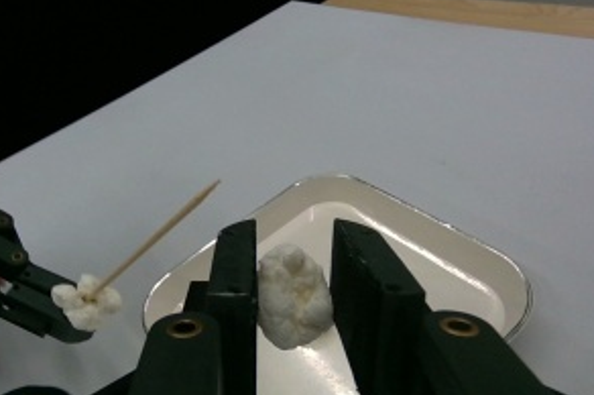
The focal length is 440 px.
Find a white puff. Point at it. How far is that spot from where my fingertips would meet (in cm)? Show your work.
Where the fingertips would meet: at (292, 253), depth ~ 11.2 cm
White puff: at (295, 304), depth ~ 9.4 cm
Ahead = object depth - fingertip depth = 9.4 - 11.2 = -1.8 cm
Right of the fingertips ~ -0.1 cm
Down from the fingertips ~ 1.0 cm
Straight-line distance = sqrt(ahead**2 + right**2 + down**2) = sqrt((-1.8)**2 + (-0.1)**2 + 1.0**2) = 2.1 cm
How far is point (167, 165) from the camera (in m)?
0.382
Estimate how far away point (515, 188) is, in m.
0.250
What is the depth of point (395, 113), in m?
0.340
